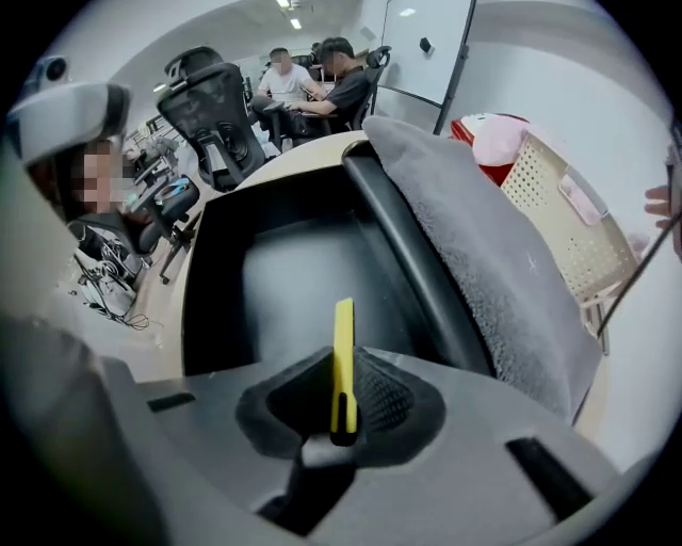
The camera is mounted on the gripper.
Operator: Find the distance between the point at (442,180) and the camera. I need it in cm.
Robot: 7.7 centimeters
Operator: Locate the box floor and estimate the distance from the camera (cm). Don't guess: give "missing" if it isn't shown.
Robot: (282,287), 13.0 centimeters
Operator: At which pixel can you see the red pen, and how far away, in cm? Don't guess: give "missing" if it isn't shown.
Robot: missing
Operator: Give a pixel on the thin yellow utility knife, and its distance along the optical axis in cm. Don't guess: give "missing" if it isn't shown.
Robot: (343,358), 10.1 centimeters
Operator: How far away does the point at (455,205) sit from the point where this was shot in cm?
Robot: 6.9 centimeters
